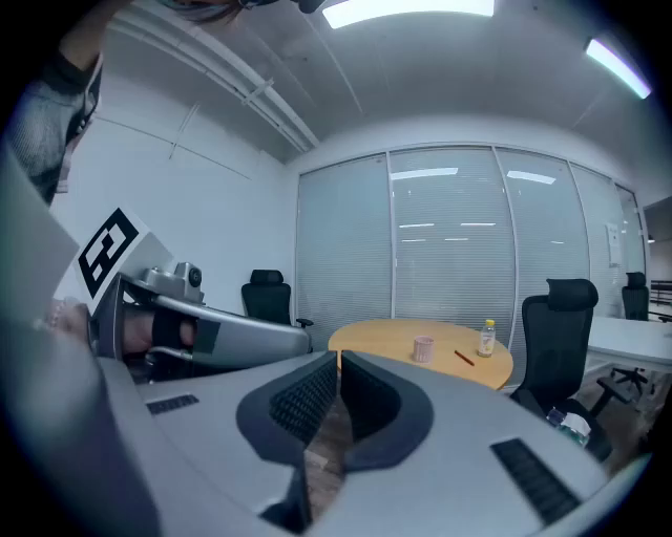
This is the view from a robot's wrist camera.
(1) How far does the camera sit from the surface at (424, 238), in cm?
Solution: 126.1 cm
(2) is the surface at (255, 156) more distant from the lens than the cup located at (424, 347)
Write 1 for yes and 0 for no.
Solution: 1
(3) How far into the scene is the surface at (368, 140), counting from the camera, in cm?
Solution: 145.8 cm
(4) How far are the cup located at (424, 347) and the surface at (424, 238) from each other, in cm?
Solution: 100.2 cm
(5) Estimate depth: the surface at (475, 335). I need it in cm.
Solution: 77.1 cm
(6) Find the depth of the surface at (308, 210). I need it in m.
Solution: 1.750 m
